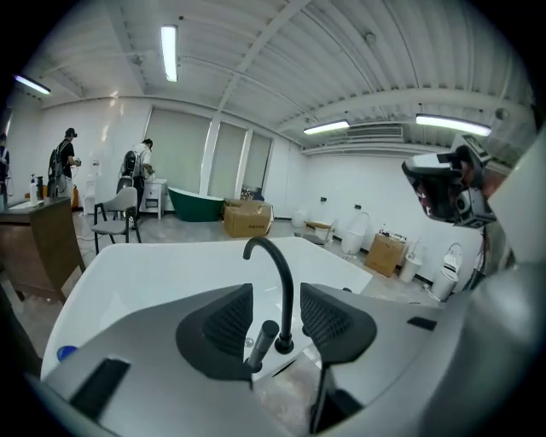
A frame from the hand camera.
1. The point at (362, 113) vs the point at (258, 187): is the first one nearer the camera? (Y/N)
Y
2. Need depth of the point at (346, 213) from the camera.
around 342 centimetres
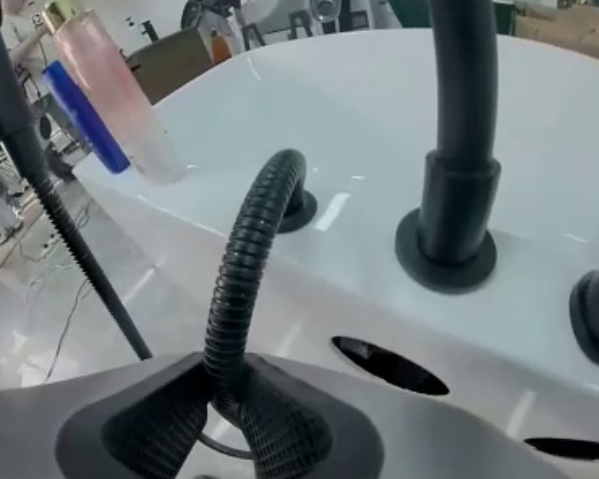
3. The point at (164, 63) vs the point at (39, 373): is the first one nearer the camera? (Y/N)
N
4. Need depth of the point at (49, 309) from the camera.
around 87 centimetres
